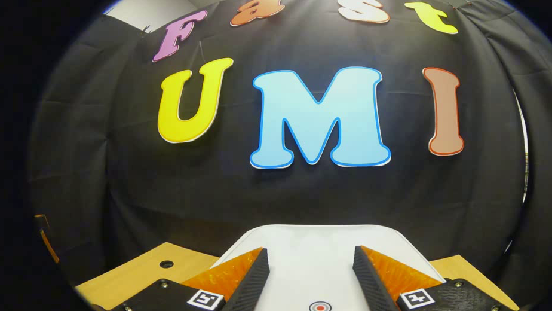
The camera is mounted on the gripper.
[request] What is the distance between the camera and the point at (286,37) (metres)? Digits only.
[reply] 0.48
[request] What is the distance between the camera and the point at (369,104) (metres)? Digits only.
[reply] 0.40
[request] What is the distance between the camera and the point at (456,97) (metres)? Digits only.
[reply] 0.34
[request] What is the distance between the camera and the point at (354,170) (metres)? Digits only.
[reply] 0.42
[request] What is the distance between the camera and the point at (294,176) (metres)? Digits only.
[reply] 0.45
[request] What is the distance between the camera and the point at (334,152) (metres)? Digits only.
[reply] 0.42
